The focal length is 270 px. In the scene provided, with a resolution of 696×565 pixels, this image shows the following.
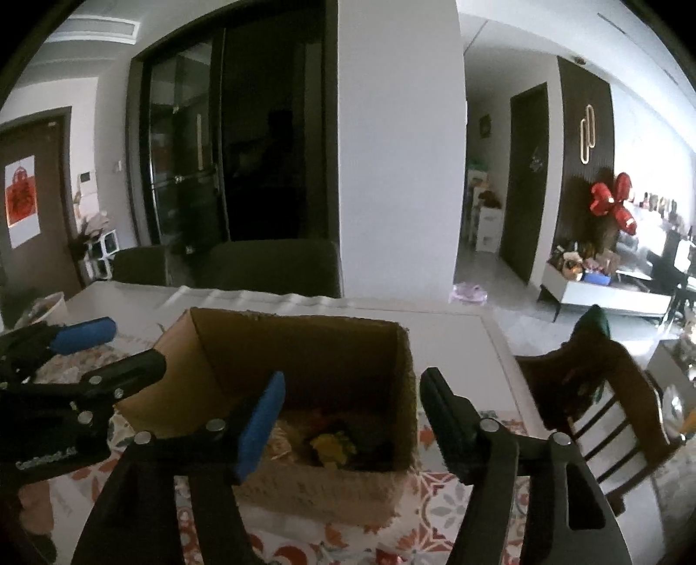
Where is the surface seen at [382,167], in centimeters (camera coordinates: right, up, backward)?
(14.0, 60.8, -113.0)

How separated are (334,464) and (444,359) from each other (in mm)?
258

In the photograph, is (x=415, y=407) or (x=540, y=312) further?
(x=540, y=312)

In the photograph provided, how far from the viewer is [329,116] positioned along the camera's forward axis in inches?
40.64

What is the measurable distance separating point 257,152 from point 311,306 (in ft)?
4.021

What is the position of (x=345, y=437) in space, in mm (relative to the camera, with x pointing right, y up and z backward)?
(-7, -151, -266)

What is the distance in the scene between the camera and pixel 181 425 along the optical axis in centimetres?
22.5

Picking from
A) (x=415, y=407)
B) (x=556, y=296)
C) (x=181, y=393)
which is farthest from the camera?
(x=556, y=296)

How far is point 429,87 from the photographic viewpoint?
35.62 inches

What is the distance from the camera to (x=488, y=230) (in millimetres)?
3008

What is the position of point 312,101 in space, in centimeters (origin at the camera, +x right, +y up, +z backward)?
(-21.5, 106.2, -114.0)

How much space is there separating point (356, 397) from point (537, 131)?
9.884 ft

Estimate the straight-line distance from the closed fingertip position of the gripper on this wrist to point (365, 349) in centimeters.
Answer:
12.6

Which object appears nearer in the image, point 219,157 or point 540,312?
point 219,157

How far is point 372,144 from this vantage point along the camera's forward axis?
1.082 m

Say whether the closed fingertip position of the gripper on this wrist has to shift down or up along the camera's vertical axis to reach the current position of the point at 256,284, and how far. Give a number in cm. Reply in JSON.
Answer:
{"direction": "up", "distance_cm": 7.4}

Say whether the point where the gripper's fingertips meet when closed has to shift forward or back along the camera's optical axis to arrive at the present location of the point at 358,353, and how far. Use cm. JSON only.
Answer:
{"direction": "forward", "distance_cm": 12.8}

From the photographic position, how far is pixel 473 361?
402 mm

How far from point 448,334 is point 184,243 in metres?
1.836

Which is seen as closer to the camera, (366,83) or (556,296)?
(366,83)

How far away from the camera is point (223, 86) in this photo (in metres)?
1.080

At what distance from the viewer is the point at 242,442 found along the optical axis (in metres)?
0.064

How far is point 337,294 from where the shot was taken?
0.634 metres

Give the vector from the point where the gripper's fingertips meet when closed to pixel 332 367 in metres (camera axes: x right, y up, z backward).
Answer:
(-0.021, -0.034, -0.141)

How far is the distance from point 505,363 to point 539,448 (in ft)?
1.297

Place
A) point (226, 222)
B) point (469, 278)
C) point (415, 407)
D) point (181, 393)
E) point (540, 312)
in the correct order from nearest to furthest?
point (415, 407) < point (181, 393) < point (226, 222) < point (540, 312) < point (469, 278)
